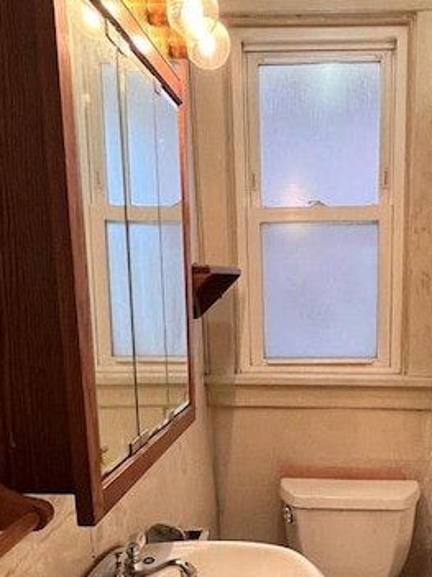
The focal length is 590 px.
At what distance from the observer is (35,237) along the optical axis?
740mm

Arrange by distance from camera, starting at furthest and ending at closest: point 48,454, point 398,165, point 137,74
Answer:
point 398,165 > point 137,74 > point 48,454

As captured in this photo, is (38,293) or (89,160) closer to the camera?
(38,293)

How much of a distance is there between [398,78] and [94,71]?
4.54 feet

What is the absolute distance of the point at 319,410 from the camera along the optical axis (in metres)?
2.03

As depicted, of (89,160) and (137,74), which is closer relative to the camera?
(89,160)

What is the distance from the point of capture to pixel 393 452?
1973mm

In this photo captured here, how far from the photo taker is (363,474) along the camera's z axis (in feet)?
6.48

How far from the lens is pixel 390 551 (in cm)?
179

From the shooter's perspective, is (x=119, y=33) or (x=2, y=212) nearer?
(x=2, y=212)

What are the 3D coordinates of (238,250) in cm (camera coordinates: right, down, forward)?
(9, -11, 210)

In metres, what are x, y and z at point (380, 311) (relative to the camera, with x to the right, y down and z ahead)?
(0.58, 0.09, 2.05)

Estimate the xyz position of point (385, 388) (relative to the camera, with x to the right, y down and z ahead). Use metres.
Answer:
(0.59, 0.35, 1.97)

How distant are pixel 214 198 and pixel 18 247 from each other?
140 cm

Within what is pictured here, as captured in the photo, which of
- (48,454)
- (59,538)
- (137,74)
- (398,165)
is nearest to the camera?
(48,454)

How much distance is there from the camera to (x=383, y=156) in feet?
6.78

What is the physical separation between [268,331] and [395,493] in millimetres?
726

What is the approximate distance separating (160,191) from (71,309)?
59cm

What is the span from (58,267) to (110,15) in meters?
0.41

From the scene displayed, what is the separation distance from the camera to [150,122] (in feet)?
4.00

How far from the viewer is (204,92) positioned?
213cm

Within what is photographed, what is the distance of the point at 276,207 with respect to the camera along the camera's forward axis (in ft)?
6.95

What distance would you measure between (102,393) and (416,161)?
1503 millimetres
